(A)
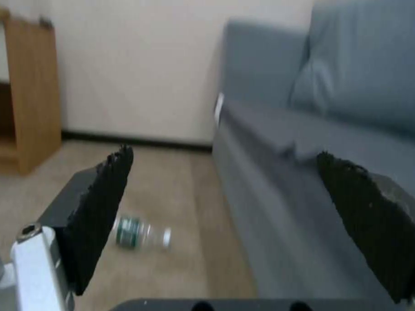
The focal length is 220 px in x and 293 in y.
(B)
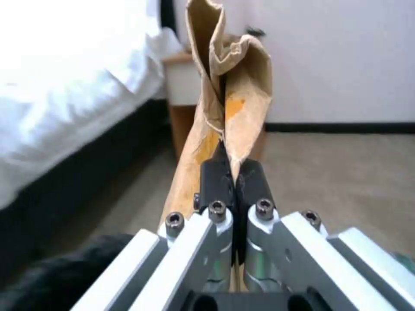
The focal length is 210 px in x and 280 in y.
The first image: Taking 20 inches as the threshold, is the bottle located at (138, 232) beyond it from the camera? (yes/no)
yes
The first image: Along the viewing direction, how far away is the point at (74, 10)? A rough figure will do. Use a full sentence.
Seen from the camera, the point at (74, 10) lies at a depth of 43 inches.
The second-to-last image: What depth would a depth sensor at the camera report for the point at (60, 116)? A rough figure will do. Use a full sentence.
Relative to the camera, the point at (60, 116) sits at a depth of 44 inches.
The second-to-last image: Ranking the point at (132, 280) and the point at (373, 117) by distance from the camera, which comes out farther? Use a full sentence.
Of the point at (132, 280) and the point at (373, 117), the more remote from the camera is the point at (373, 117).
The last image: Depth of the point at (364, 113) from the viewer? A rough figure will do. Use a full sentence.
From the look of it, the point at (364, 113) is 41 inches from the camera.
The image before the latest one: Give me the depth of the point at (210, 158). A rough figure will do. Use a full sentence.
The scene depth at the point at (210, 158) is 52 inches.
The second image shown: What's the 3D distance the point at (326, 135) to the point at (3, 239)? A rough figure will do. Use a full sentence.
The direct distance between the point at (326, 135) and the point at (3, 239) works out to 52 inches.
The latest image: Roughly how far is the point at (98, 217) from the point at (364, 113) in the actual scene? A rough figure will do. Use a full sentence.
Taking depth into account, the point at (98, 217) and the point at (364, 113) are 53 inches apart.
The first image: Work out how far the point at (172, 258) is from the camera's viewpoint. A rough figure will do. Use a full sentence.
Looking through the camera, the point at (172, 258) is about 25 inches away.
